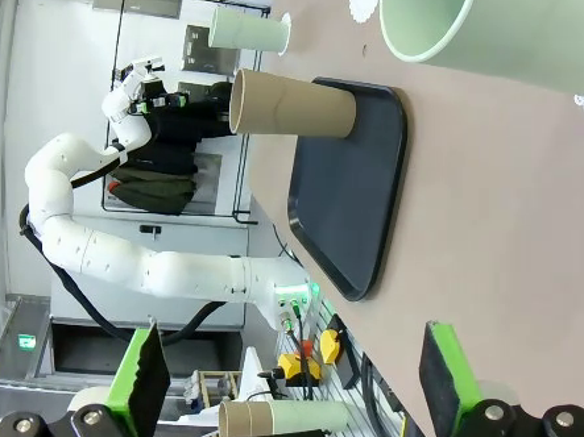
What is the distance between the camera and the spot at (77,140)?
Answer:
110.5 cm
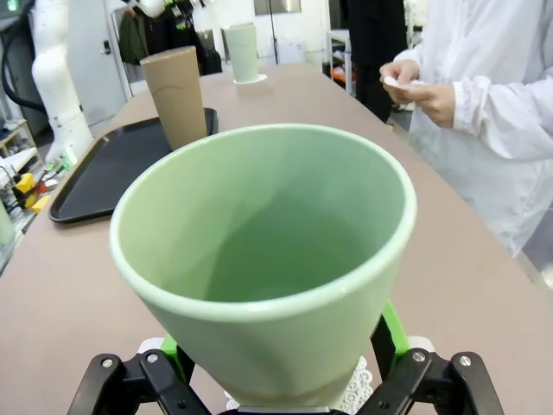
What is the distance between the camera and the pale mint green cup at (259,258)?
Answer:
13.9 cm
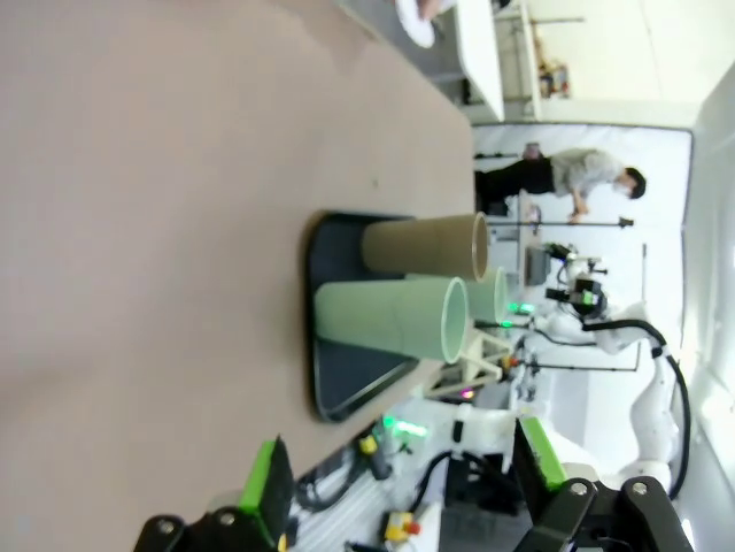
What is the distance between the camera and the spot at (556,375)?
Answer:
250.4 cm
